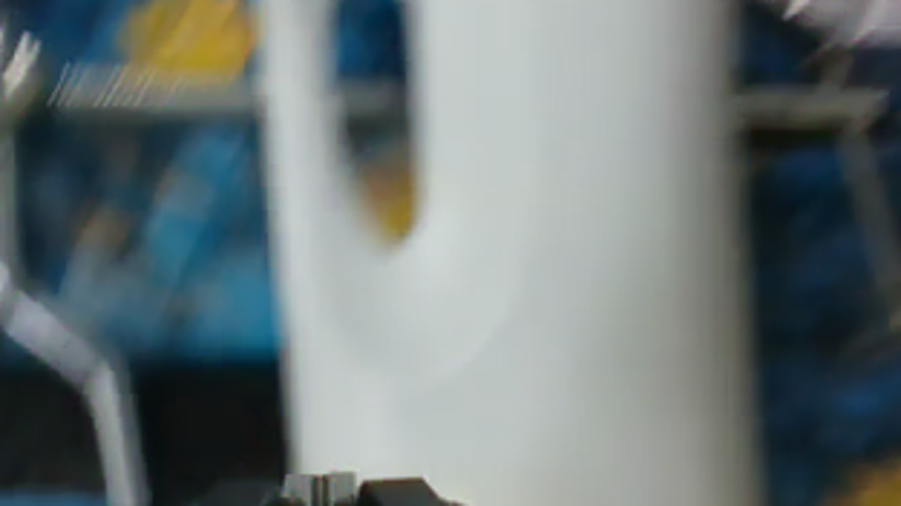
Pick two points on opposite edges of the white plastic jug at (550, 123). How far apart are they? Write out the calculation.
Actual size ≈ 12.3 cm
Edge pixels: (265, 141), (731, 112)
Apparent size = √((731 - 265)² + (141 - 112)²) = 467 px
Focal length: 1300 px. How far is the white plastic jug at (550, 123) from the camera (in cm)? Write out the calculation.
Depth = focal length × actual size / apparent size = 1300 × 12.3 / 467 = 34.2 cm
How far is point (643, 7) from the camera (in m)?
0.319
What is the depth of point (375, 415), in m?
0.328
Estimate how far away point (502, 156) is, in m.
0.326
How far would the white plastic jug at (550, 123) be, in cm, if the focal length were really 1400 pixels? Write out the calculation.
Depth = focal length × actual size / apparent size = 1400 × 12.3 / 467 = 36.9 cm
